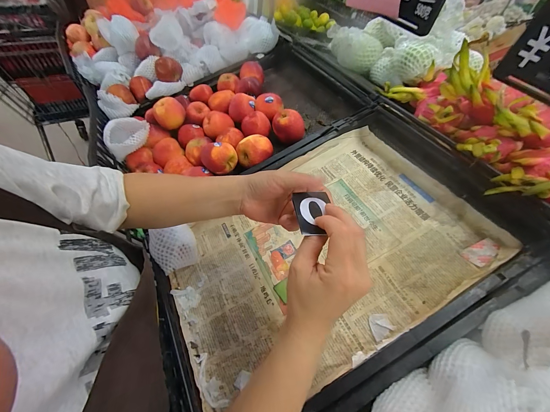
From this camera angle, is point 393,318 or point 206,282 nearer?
point 393,318

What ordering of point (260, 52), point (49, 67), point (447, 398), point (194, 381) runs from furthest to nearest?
point (49, 67) → point (260, 52) → point (194, 381) → point (447, 398)

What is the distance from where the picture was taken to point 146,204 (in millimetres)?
335

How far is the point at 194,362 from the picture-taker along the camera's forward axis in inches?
15.06

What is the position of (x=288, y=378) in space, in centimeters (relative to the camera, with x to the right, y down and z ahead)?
(1.2, 15.5, 21.6)

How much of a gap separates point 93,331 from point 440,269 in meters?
0.452

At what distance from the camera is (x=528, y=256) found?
354mm

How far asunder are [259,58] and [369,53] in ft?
1.070

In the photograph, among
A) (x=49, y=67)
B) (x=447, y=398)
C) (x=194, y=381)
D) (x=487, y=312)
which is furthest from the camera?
(x=49, y=67)

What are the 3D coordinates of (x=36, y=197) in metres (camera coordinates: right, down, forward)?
(-0.215, -0.007, 0.218)

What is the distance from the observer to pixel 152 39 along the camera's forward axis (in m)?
0.711

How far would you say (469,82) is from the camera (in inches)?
18.15

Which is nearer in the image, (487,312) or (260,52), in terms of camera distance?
(487,312)

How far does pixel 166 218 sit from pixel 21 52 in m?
1.541

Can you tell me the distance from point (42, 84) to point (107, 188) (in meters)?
1.628

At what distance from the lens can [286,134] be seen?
56.5cm

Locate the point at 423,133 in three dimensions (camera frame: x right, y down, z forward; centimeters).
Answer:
(31.9, -15.6, 52.0)

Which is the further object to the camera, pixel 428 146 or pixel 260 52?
pixel 260 52

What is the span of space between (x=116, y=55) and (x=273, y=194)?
889mm

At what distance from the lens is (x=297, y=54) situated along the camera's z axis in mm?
748

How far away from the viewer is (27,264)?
0.185 meters

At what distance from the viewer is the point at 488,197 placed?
0.432 meters

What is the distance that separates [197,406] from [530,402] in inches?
14.86
